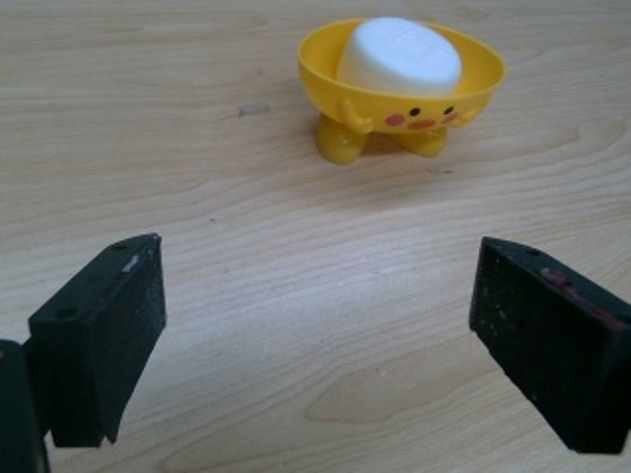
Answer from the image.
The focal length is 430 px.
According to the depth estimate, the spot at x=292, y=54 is 32.0 centimeters from the camera.
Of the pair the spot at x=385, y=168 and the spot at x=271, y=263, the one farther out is the spot at x=385, y=168.
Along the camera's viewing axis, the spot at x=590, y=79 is 39.7 centimeters out.
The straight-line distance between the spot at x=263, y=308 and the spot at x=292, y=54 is 20.9 centimeters.
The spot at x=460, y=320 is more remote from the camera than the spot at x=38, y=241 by 3.2 centimeters.
